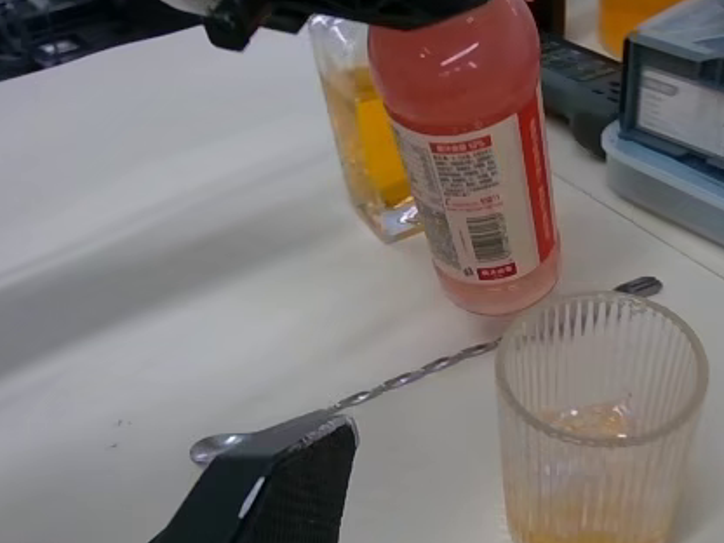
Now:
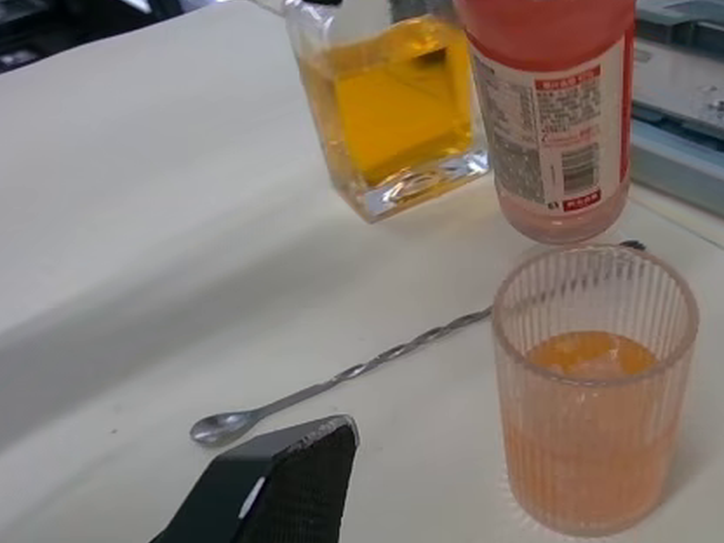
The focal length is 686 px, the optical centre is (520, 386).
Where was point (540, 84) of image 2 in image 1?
moved
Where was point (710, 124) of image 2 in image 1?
out of view
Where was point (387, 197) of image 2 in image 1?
[404, 218]
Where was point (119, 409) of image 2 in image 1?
[119, 423]
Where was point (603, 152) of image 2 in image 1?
moved
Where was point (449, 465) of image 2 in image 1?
[448, 501]
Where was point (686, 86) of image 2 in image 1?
[712, 122]
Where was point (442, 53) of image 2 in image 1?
hidden
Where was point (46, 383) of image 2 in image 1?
[49, 391]
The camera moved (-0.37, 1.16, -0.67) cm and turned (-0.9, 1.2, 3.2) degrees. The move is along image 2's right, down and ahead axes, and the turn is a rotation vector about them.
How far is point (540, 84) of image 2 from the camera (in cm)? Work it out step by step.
In image 1: it moved, so can't triangulate
Estimated depth ≈ 26.8 cm
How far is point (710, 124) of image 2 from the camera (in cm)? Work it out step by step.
In image 1: out of view, so can't triangulate
Estimated depth ≈ 38.7 cm
